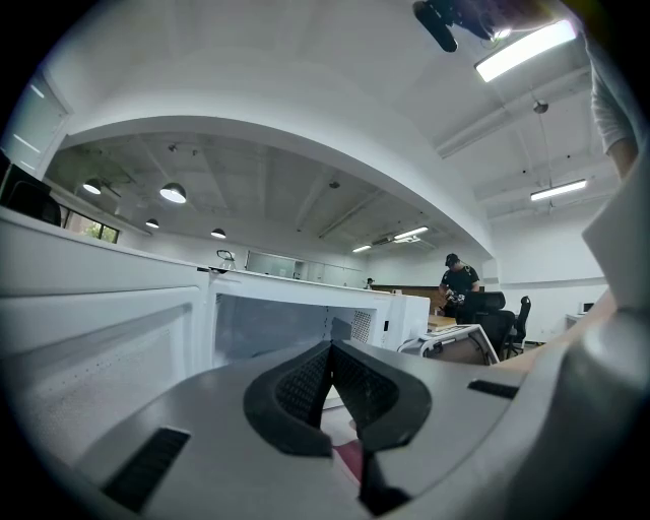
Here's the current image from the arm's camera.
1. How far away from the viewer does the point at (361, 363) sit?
0.07 m
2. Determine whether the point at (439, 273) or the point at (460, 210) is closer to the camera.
the point at (460, 210)
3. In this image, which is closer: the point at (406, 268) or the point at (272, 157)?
the point at (272, 157)
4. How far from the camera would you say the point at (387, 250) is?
5.29 m
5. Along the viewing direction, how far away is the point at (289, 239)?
5.08 m
